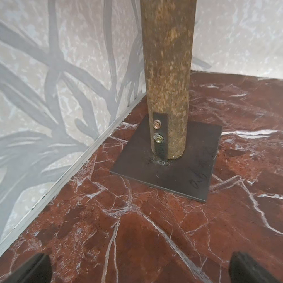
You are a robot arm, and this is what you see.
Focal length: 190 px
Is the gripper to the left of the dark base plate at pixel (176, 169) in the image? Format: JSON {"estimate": true}
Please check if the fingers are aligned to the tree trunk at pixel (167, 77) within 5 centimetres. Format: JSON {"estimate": false}
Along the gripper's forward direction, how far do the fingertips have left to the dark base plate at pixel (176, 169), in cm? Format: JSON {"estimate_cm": 17.0}
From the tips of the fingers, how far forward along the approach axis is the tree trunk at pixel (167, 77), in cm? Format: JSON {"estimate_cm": 14.6}
